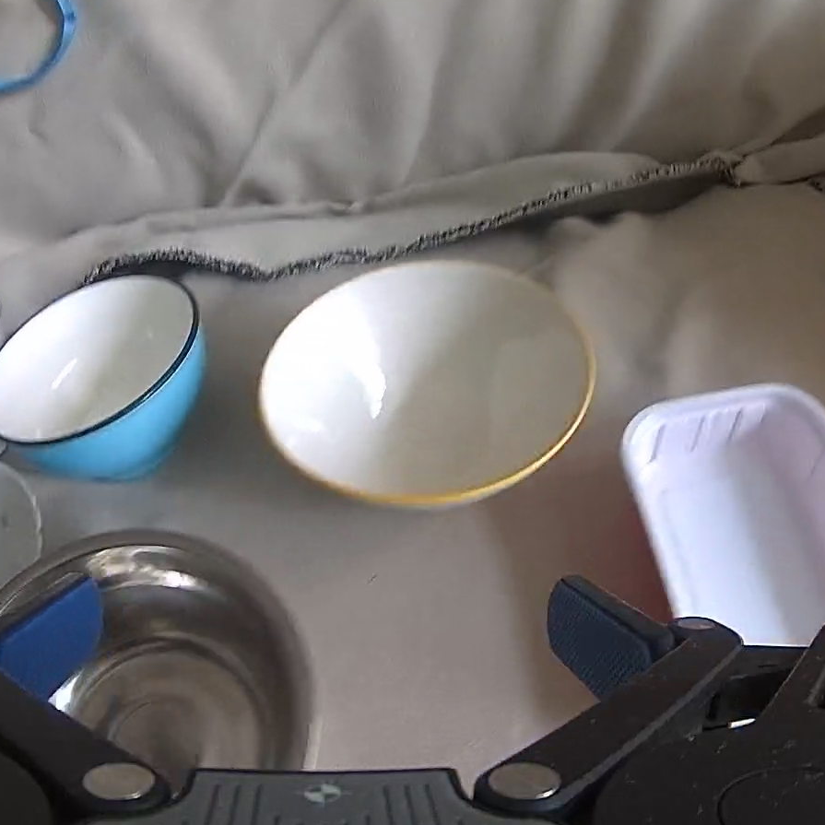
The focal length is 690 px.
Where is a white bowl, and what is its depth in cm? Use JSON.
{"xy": [429, 383], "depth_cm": 37.0}
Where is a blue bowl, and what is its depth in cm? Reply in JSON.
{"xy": [95, 383], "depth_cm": 42.5}
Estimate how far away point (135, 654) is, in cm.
30.0
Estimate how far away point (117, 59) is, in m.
0.477
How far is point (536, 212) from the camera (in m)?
0.458
